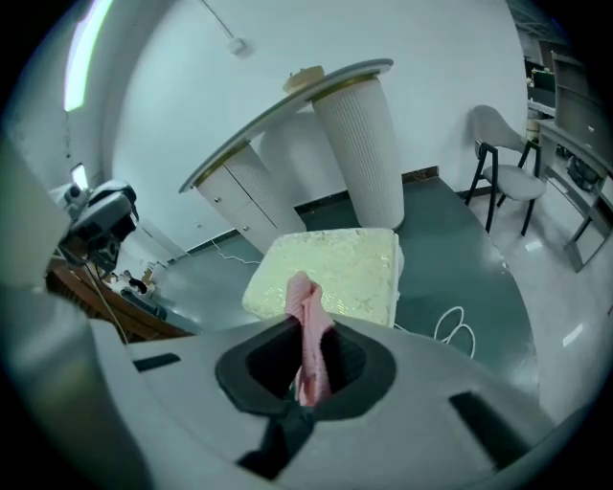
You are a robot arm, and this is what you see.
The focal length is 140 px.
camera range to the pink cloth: 11 cm
